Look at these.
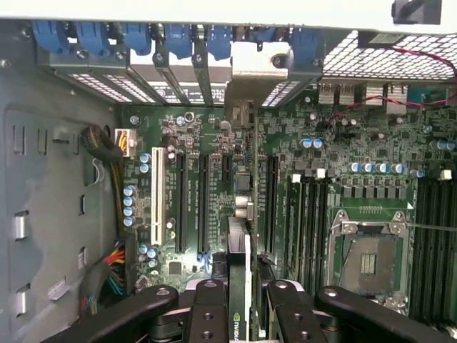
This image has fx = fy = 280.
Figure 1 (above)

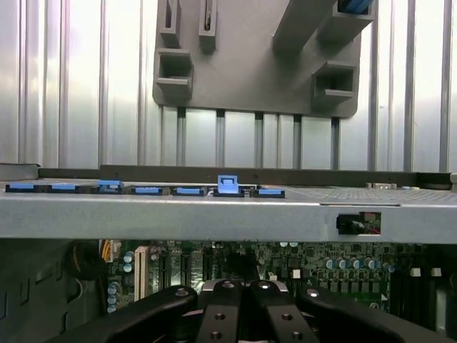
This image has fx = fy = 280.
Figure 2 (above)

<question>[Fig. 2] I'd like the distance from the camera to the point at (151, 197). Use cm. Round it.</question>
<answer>13 cm</answer>
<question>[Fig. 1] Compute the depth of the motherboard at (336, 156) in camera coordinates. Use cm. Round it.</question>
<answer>26 cm</answer>
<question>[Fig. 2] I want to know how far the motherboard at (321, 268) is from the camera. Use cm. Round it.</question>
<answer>27 cm</answer>
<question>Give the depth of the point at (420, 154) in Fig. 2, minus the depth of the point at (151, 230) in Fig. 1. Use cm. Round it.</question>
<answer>5 cm</answer>
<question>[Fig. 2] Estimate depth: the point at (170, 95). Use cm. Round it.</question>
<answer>27 cm</answer>
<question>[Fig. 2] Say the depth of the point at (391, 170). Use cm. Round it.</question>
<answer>29 cm</answer>
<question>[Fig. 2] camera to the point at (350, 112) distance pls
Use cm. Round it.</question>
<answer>29 cm</answer>
